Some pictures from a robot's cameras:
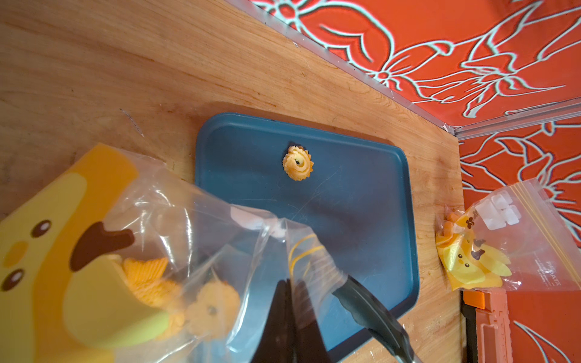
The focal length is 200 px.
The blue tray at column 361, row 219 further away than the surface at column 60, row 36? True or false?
true
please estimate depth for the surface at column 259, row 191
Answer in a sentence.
The camera is 21.8 centimeters from the surface at column 259, row 191.
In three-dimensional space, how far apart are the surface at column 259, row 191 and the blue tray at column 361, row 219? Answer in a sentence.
I'd say 17.6 centimeters.
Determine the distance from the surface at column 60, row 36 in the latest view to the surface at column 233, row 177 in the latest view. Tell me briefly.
~15.3 centimeters
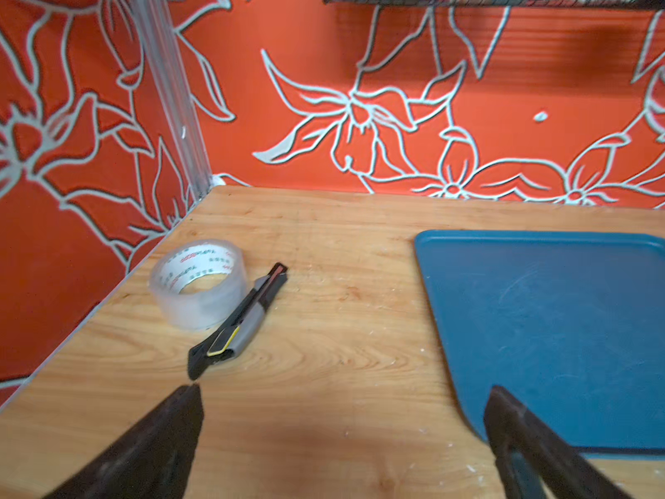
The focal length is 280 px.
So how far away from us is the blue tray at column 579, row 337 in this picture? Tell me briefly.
Roughly 27.6 centimeters.
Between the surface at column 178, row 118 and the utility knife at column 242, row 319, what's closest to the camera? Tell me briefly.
Closer: the utility knife at column 242, row 319
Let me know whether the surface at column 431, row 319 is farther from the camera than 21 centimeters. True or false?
true
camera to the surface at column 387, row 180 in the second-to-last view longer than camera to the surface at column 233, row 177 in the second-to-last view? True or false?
true
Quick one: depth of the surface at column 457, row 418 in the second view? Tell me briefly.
22.8 centimeters.
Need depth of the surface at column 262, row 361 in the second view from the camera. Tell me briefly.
Depth: 27.1 centimeters.
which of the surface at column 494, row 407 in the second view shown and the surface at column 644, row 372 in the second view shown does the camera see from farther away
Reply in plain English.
Farther: the surface at column 644, row 372 in the second view shown
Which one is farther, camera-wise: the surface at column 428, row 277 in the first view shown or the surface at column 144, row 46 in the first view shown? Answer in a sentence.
The surface at column 428, row 277 in the first view shown sits farther back.
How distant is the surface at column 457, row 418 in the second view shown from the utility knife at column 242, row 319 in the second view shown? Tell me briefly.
Roughly 21.2 centimeters in a straight line.
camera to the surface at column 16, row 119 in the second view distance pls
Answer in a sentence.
The camera is 27.6 centimeters from the surface at column 16, row 119 in the second view.
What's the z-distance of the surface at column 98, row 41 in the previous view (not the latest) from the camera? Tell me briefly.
Looks like 15.7 centimeters.
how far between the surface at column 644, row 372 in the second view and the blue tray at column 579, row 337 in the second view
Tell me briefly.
approx 5.1 centimeters
